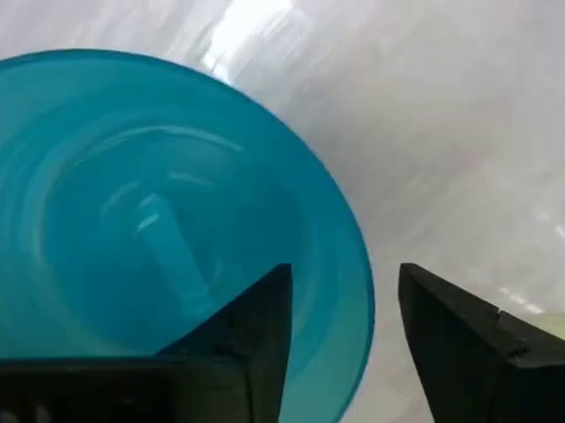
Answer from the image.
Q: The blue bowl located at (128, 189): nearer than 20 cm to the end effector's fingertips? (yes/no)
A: Yes
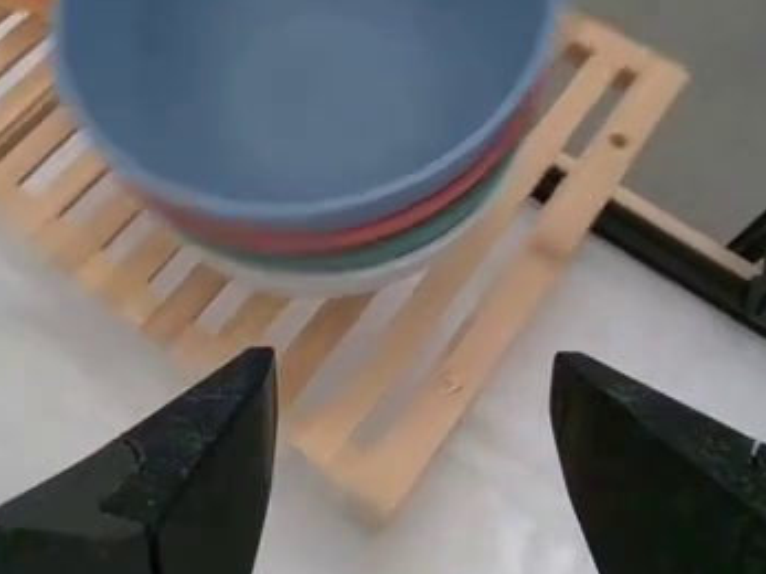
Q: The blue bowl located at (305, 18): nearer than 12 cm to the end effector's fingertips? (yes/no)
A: No
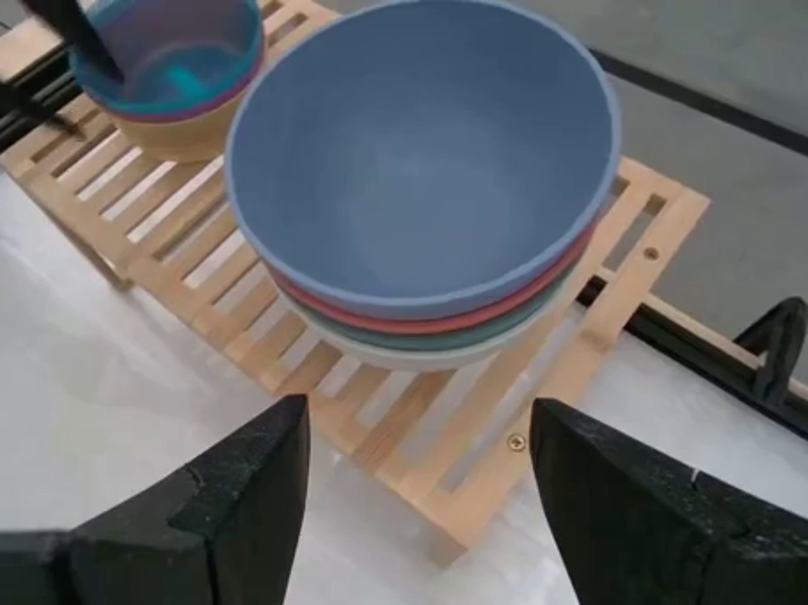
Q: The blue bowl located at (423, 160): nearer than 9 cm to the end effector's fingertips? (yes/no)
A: No
